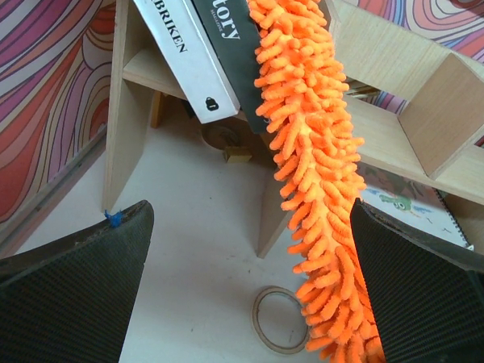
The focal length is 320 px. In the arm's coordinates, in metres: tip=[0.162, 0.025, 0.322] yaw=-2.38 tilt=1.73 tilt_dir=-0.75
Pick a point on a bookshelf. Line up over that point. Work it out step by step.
Bookshelf: at (477, 177)
Spot straight below the gripper: below the picture
Error right in the picture ~ 0.351 m
Error up in the picture ~ 0.218 m
Picture right, in the arm's axes = (cos(yaw), sin(yaw)) = (cos(-2.38), sin(-2.38)) = (-0.724, -0.690)
Picture up, in the arm's axes = (-sin(yaw), cos(yaw)) = (0.690, -0.724)
Move = error right * picture right + error up * picture up = 0.351 * (-0.724, -0.690) + 0.218 * (0.690, -0.724) = (-0.104, -0.400) m
Goal = tip + move = (0.162, 0.025) + (-0.104, -0.400) = (0.058, -0.375) m
Length of the move = sqrt((-0.104)**2 + (-0.400)**2) = 0.413 m
Lined up already (within 0.02 m)? 0.413 >= 0.02, so no
